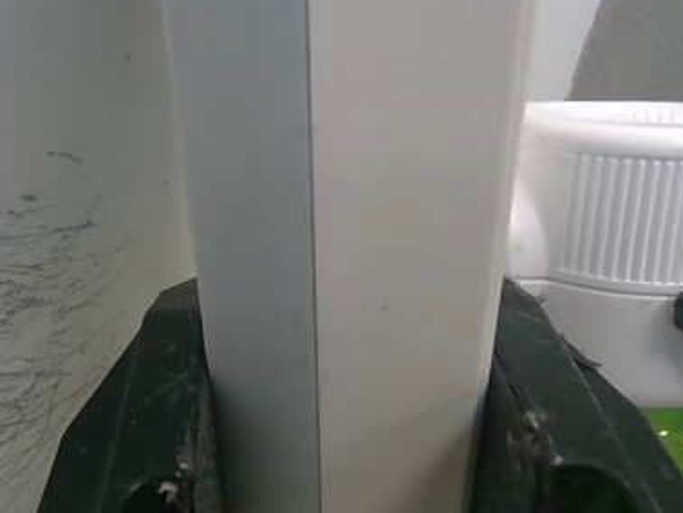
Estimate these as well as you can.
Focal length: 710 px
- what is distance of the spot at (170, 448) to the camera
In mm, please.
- 60 millimetres
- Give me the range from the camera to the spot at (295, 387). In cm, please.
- 6.6 centimetres
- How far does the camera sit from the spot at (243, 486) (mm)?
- 75 millimetres
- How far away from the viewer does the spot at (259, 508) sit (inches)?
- 3.0 inches
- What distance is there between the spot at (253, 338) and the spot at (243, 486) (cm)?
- 2.0 centimetres
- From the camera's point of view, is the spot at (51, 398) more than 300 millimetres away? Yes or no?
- No
